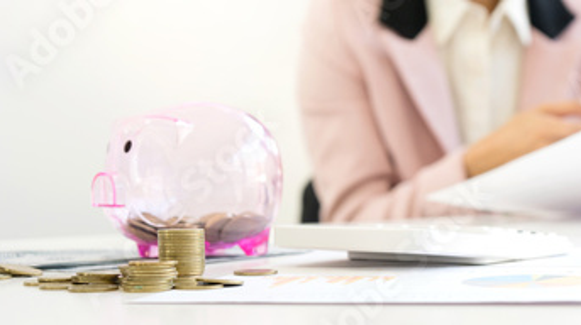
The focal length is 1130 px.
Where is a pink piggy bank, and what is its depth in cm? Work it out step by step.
Pixel: (192, 178)
Opposite edges: (99, 173), (282, 185)
Size in pixels = √((282 − 99)² + (185 − 173)²) = 183 px
True size ≈ 11.8 cm
Distance from the camera = focal length × true size ÷ size in pixels = 1130 × 11.8 ÷ 183 = 72.9 cm
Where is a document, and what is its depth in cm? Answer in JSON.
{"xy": [444, 283], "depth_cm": 60.5}
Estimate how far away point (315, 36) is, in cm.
149.1
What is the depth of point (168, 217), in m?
0.726
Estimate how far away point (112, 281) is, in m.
0.605
